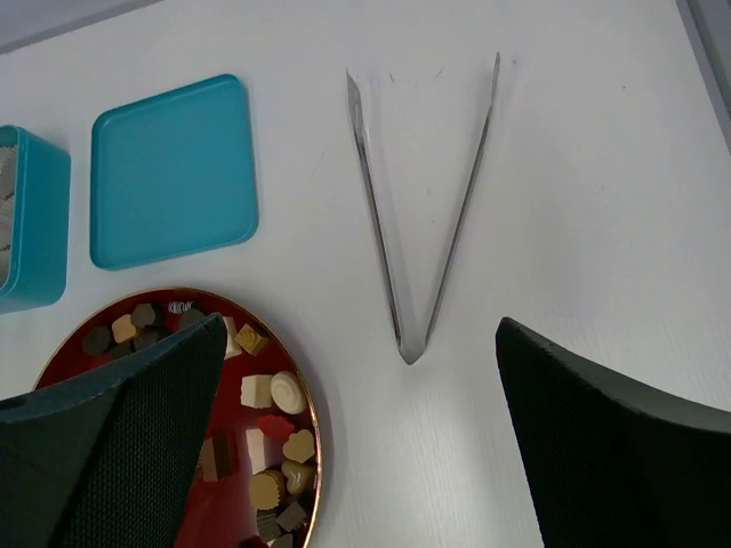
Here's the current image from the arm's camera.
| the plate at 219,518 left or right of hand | left |
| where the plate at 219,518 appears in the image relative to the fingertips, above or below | below |
